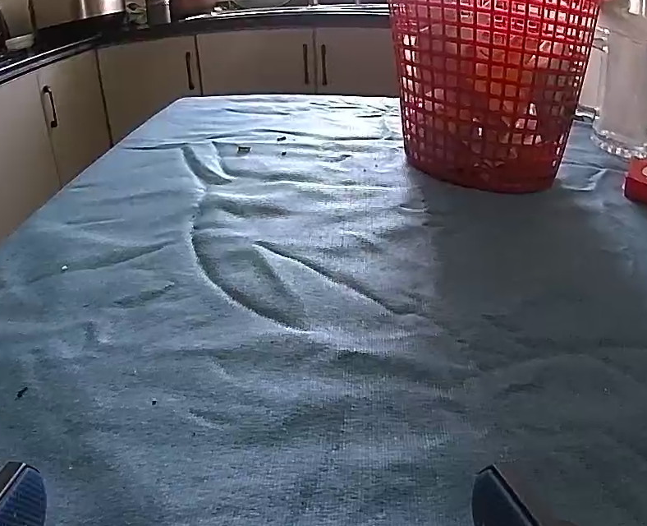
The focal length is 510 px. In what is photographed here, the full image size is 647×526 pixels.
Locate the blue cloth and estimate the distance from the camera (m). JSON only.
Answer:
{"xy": [264, 348], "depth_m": 0.227}

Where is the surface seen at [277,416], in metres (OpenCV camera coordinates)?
(-0.018, 0.060, 0.192)

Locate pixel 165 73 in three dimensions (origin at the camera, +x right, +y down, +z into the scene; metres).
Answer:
(-0.492, -0.626, 1.506)

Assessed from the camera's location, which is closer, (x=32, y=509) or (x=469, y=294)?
(x=32, y=509)

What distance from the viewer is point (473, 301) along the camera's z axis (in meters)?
0.27

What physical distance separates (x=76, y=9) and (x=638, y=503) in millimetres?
1765

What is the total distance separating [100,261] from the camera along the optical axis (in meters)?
0.29

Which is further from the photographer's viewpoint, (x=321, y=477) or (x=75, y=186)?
(x=75, y=186)

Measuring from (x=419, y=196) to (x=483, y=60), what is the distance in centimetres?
11.6

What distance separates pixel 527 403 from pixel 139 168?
1.220 feet

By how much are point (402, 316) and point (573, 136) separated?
1.566 feet

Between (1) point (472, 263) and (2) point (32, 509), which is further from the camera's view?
(1) point (472, 263)

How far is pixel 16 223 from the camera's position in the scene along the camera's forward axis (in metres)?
1.13

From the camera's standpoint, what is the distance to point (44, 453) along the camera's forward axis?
16.5 cm

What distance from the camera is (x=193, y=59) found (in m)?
1.48

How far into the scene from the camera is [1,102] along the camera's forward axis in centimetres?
101.6

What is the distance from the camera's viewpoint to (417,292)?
0.27 meters

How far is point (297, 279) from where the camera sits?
27.7 centimetres
